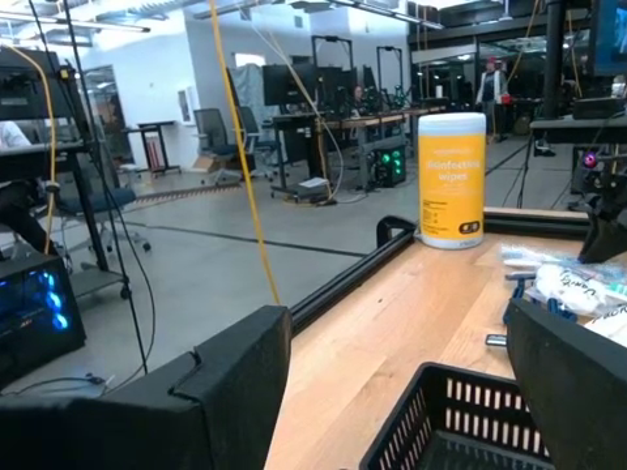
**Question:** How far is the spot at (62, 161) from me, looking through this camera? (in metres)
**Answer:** 2.58 m

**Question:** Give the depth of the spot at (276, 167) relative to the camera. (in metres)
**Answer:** 5.85 m

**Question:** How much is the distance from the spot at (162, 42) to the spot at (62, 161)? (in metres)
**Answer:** 4.41 m

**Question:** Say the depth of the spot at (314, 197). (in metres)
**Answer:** 4.89 m

